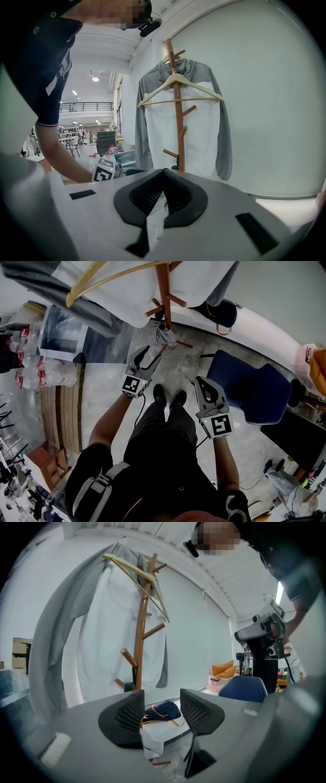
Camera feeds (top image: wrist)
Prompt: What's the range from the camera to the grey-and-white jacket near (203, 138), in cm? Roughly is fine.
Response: Around 36 cm

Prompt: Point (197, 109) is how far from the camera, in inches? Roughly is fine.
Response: Around 15 in

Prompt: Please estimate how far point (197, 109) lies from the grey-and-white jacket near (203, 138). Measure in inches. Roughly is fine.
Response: Around 6 in

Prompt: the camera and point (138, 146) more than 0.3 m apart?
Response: Yes

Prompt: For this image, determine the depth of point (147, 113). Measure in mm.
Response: Around 436 mm

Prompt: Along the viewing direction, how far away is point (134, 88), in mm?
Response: Around 1541 mm

